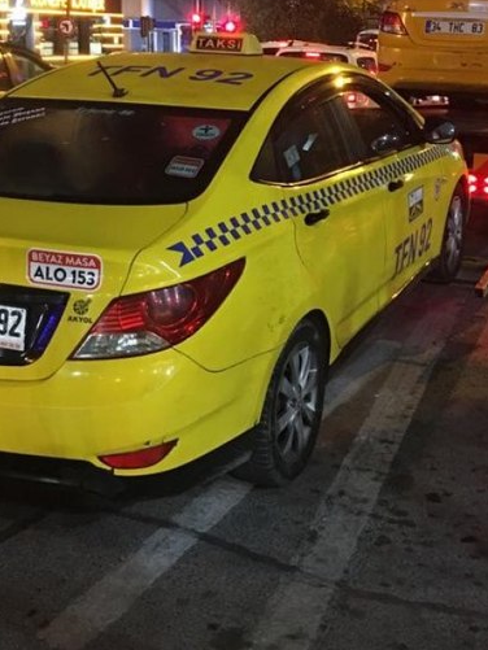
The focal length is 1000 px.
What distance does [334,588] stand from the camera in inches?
139

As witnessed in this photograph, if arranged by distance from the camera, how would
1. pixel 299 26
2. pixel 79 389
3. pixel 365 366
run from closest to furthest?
pixel 79 389, pixel 365 366, pixel 299 26

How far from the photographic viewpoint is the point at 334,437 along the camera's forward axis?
4756 millimetres

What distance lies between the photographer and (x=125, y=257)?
324 cm

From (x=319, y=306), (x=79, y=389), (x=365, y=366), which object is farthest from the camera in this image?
(x=365, y=366)

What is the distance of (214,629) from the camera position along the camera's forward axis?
3.30 meters

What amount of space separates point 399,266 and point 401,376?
627 mm

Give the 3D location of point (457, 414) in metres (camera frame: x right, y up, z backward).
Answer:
(1.07, -0.44, -5.07)

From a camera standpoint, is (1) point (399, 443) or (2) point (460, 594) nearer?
(2) point (460, 594)

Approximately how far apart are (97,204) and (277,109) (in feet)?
3.26

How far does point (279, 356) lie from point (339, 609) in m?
0.93

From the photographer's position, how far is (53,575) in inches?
141

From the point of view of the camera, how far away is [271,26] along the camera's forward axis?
1703 inches

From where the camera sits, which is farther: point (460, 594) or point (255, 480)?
point (255, 480)

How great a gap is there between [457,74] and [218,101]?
5048 mm

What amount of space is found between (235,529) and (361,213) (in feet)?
5.15

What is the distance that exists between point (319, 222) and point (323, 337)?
1.67ft

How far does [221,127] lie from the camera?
407cm

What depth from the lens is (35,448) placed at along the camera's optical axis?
335cm

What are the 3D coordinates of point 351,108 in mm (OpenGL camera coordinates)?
(550, 1110, -5053)

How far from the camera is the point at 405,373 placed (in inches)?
221

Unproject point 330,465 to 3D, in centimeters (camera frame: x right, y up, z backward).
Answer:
(38, -61, -448)

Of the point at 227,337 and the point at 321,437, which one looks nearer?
the point at 227,337
